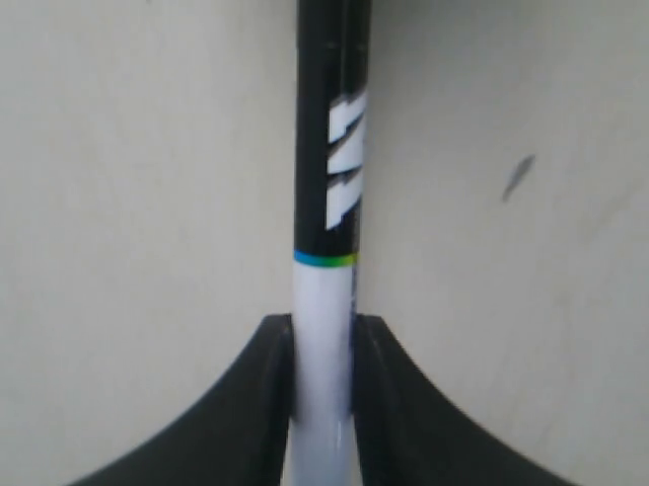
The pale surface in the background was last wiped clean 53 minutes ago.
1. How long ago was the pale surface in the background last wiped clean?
53 minutes ago
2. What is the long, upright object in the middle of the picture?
A marker or pen
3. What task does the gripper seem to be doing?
It seems to be grasping or holding a marker over a pale surface.
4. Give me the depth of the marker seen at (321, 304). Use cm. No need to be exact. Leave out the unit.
10
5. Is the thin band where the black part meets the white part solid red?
No, the thin band is multicoloured, running from blue to green and yellow.
